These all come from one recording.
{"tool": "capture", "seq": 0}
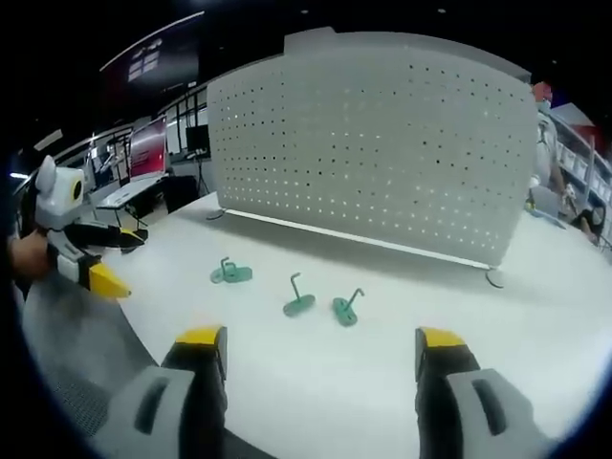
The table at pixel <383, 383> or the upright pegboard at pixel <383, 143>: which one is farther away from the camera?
upright pegboard
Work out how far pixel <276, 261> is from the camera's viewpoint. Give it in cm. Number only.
34.6
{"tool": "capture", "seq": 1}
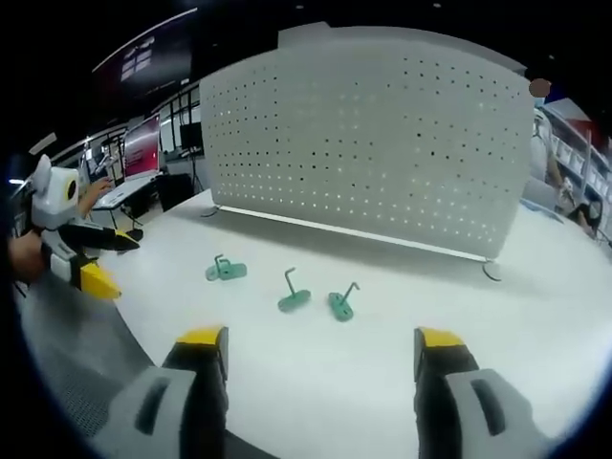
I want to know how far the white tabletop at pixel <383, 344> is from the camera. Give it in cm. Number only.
19.8
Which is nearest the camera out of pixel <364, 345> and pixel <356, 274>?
pixel <364, 345>
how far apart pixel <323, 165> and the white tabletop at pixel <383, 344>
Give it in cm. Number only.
30.1
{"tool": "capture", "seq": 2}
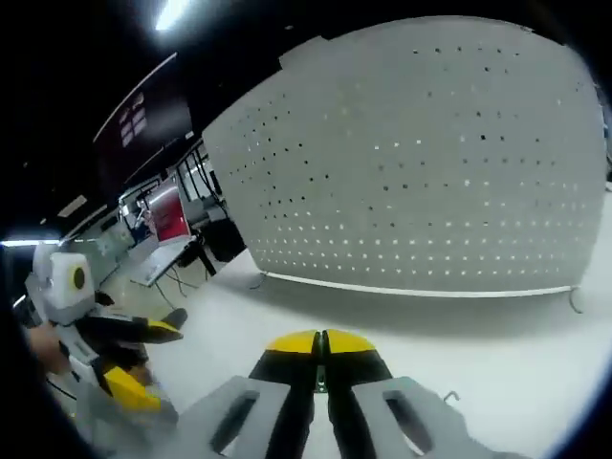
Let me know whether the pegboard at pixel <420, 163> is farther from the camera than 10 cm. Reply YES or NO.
YES.
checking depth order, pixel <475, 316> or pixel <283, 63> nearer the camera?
pixel <475, 316>
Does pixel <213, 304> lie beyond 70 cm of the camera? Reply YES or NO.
NO.
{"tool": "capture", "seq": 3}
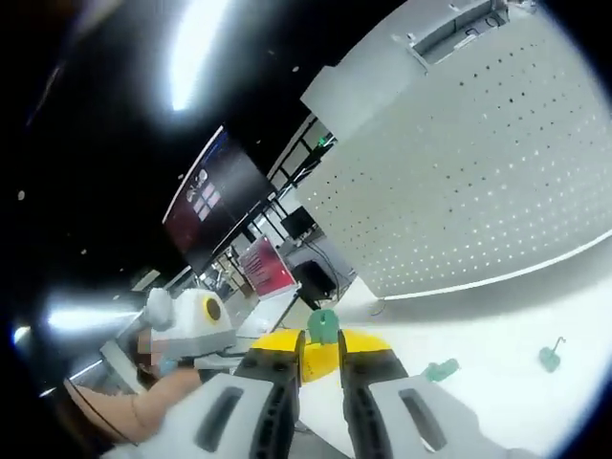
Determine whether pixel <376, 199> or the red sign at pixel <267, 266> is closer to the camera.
pixel <376, 199>
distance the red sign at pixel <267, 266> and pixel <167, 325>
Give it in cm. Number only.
69.1
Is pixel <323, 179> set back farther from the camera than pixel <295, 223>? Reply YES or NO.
NO.
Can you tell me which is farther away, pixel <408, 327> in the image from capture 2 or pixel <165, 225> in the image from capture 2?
pixel <165, 225> in the image from capture 2
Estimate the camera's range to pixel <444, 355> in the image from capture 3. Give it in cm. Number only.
24.5
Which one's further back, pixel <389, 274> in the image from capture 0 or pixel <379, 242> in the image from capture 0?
pixel <379, 242> in the image from capture 0
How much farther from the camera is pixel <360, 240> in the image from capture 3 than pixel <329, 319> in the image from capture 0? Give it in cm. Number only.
20.2
